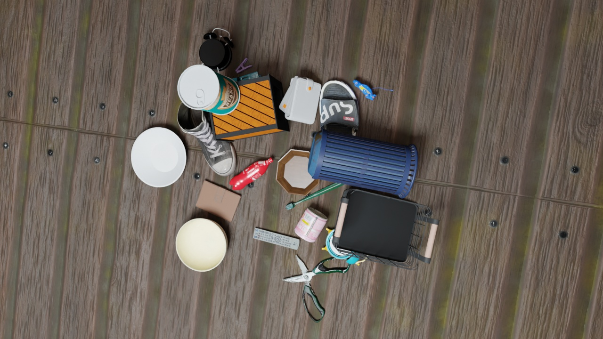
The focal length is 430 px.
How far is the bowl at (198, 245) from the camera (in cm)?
124.1
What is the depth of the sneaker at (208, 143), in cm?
120.4
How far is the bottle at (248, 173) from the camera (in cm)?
122.3
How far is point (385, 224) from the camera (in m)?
1.023
